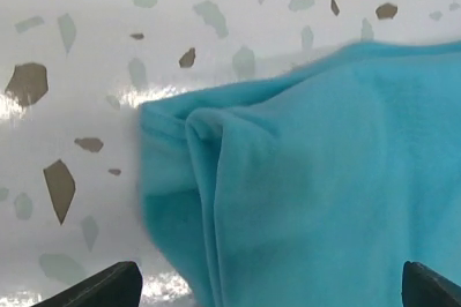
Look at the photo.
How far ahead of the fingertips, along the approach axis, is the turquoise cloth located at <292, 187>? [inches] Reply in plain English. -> The forward distance from the fingertips along the gripper's pointing direction to the turquoise cloth located at <292, 187> is 2.0 inches.
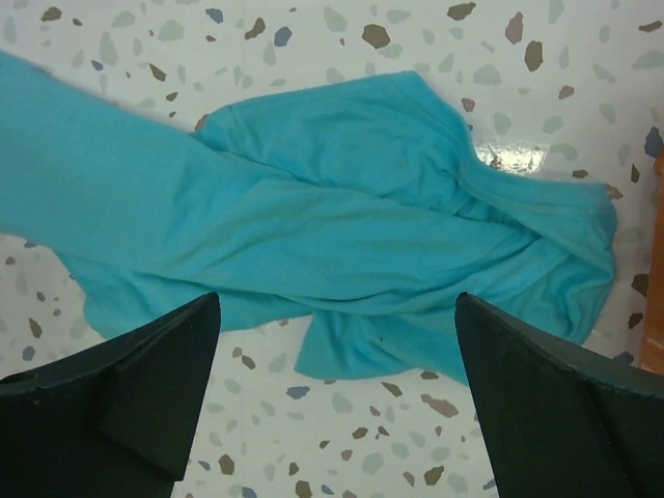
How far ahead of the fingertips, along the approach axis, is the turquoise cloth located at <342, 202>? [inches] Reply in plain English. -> The forward distance from the fingertips along the gripper's pointing direction to the turquoise cloth located at <342, 202> is 5.7 inches.
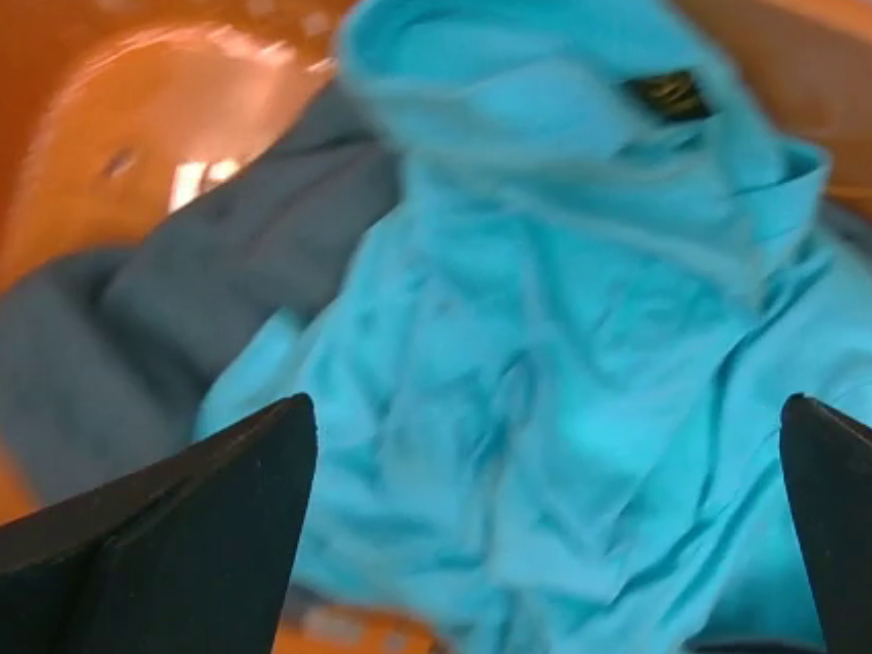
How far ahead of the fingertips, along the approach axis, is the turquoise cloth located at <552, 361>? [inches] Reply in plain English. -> The forward distance from the fingertips along the gripper's pointing direction to the turquoise cloth located at <552, 361> is 2.7 inches.
